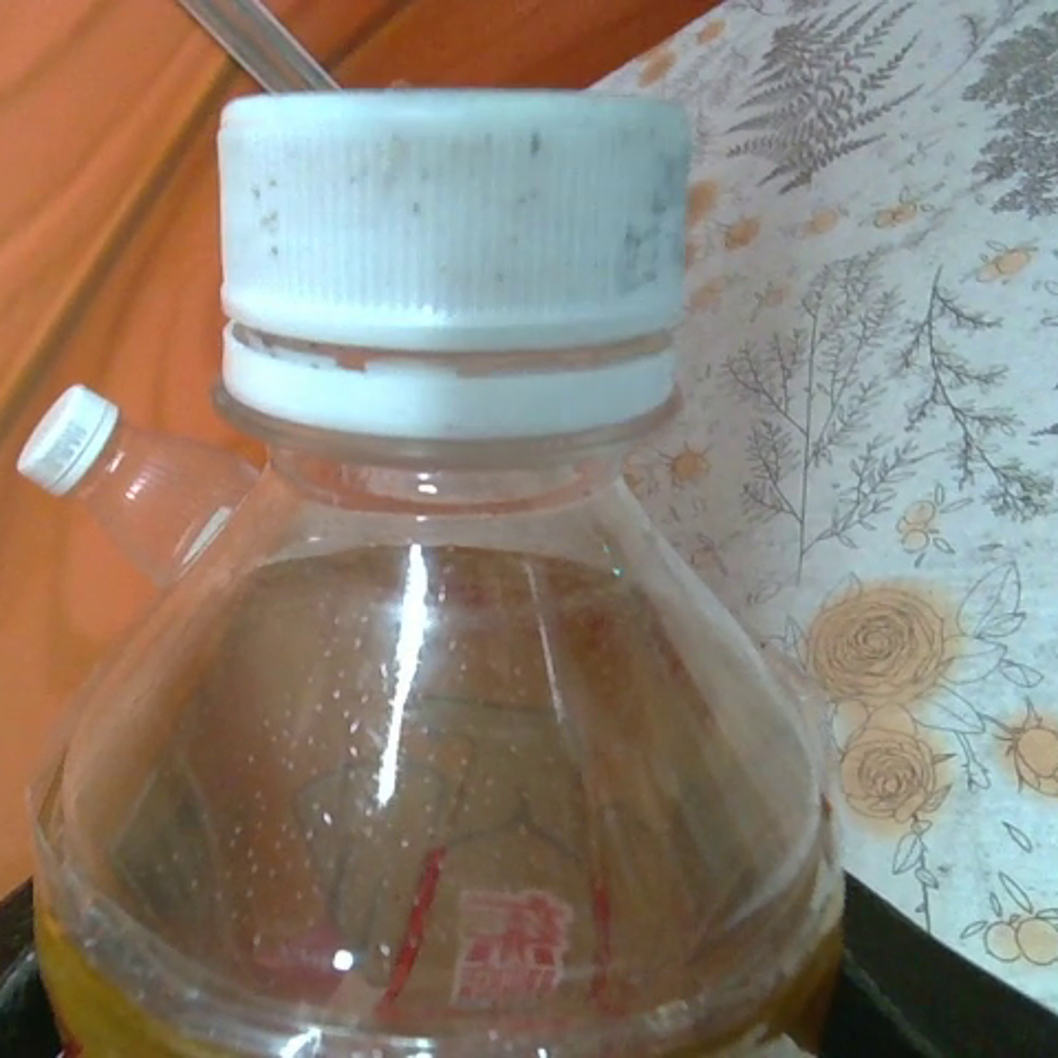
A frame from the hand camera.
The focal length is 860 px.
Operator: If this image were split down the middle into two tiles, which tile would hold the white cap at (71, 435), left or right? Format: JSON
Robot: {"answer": "left"}
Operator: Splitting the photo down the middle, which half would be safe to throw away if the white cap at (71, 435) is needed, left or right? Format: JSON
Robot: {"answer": "right"}
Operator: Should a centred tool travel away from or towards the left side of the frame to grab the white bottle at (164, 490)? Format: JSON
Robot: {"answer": "towards"}
